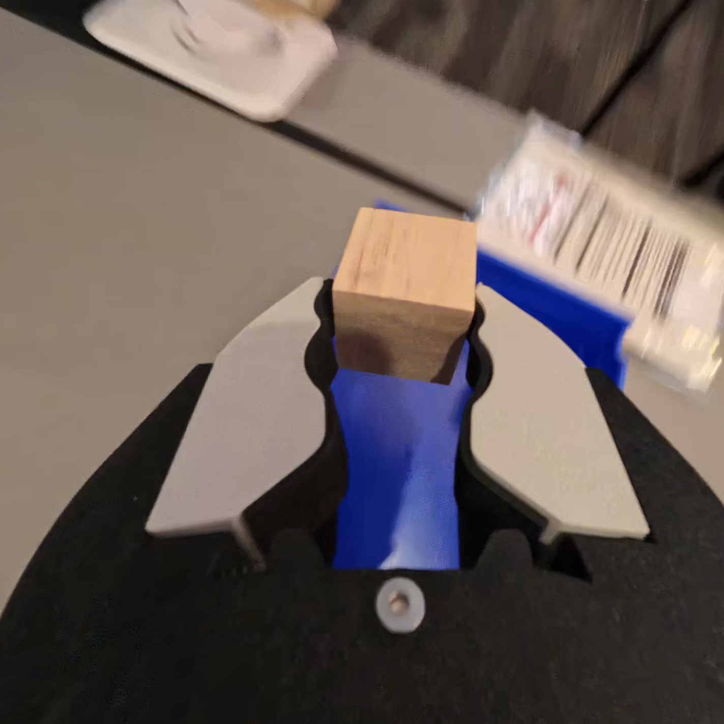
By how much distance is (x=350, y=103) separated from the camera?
0.444 metres

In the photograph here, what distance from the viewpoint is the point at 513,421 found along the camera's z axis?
7.7 cm

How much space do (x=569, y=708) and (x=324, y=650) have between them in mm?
26

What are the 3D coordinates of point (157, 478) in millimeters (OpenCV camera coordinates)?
(-32, 18, 73)

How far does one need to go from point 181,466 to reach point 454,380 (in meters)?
0.313

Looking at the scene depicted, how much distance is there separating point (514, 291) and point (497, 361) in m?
0.245

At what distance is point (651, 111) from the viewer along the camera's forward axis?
1.471m

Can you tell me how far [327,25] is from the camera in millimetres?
1437

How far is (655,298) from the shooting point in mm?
407

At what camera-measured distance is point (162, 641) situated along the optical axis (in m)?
0.051

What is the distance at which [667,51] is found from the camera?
1595mm

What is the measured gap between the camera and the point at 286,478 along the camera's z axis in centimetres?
7.1

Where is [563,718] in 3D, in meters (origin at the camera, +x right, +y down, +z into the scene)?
(0.021, 0.035, 0.043)

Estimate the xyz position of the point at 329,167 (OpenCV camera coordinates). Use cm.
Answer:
(-3.1, -20.7, 41.8)

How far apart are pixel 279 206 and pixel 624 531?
1.322 ft

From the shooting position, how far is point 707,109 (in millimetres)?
1508

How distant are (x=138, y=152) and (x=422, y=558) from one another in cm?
44.6
